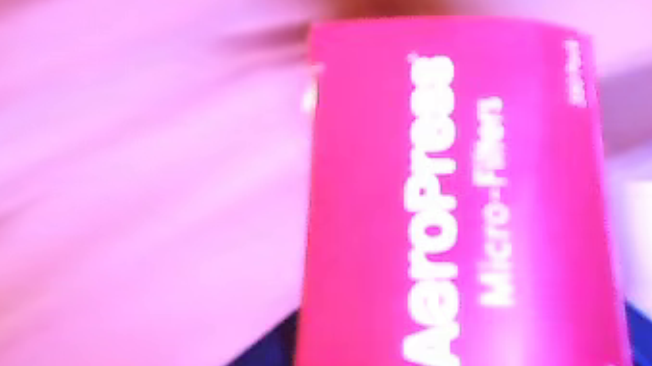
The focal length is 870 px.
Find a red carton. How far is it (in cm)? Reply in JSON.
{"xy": [456, 253], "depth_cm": 9.5}
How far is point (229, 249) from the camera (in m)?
0.325
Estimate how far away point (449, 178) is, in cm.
10.0
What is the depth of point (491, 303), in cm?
9.2
